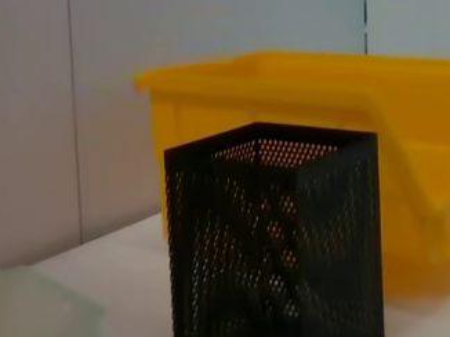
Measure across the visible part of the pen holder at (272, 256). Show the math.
Actual size ≈ 9.7 cm
Edges: (168, 253), (380, 245)
Apparent size = √((380 − 168)² + (253 − 245)²) = 212 px
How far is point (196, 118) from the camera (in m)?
0.530
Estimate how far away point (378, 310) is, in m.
0.396
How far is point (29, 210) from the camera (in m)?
0.561
